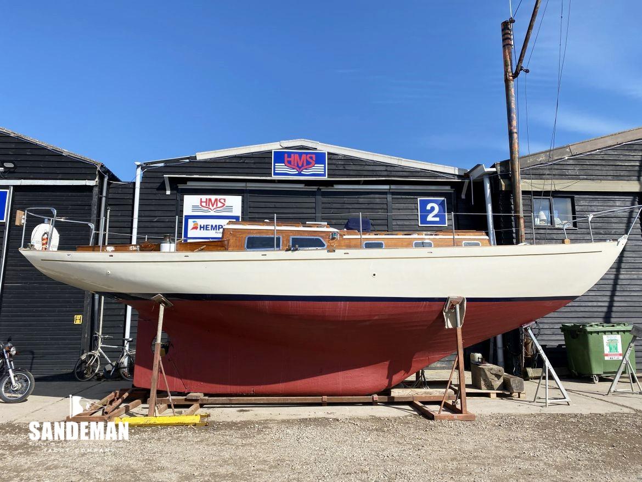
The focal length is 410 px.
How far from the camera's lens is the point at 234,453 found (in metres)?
4.34

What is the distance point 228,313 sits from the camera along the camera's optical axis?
20.4 ft

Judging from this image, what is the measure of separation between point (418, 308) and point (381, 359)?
3.48ft

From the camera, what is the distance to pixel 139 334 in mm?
6566

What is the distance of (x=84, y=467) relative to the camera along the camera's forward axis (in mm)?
4020

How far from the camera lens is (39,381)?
880 cm

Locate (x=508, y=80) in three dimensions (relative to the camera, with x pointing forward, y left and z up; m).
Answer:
(9.37, -4.30, 3.68)

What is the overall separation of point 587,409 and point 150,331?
6.88 metres

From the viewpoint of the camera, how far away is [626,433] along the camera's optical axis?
5051 millimetres

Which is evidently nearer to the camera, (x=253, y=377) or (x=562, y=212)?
(x=253, y=377)

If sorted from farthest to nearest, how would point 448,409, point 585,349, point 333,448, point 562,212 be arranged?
point 562,212 → point 585,349 → point 448,409 → point 333,448

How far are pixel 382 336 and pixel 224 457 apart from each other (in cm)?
303

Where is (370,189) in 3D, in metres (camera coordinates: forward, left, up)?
(9.99, -1.20, 1.26)

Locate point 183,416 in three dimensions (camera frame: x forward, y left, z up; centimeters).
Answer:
(525, 177, -226)

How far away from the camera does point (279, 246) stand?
6.55 m

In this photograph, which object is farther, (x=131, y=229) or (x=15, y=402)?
(x=131, y=229)

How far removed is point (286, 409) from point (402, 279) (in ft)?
8.70

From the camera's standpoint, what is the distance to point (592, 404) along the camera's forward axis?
6480 millimetres

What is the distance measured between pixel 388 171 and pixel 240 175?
143 inches

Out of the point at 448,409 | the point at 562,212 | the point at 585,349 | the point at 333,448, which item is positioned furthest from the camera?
the point at 562,212

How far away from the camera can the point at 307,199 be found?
9906 mm

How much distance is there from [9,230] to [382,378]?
9.00 m

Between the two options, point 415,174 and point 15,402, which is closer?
point 15,402
